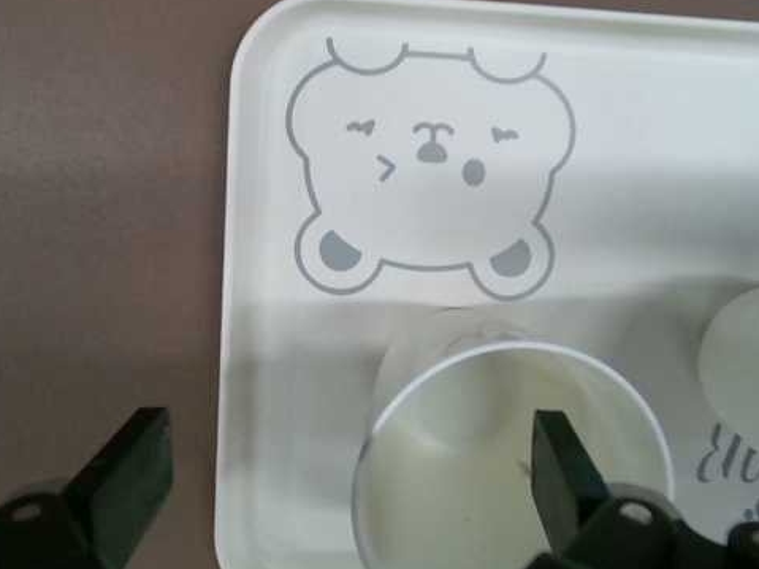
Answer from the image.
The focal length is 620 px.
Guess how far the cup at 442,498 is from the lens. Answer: I'd estimate 20.3 centimeters.
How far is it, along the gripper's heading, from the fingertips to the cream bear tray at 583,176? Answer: About 6.6 centimeters along the axis.
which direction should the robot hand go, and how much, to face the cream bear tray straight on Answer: 8.1 centimeters right and 6.9 centimeters up, then it's aligned.
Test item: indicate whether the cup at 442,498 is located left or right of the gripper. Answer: It's right for the cup at 442,498.
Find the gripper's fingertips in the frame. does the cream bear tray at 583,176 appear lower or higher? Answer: In the frame, the cream bear tray at 583,176 appears higher than the gripper's fingertips.
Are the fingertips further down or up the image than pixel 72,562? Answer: The fingertips are further up in the image.
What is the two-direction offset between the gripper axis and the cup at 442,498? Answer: To center the cup at 442,498 on the tool axis, the gripper moves 2.8 centimeters right and 3.6 centimeters down.
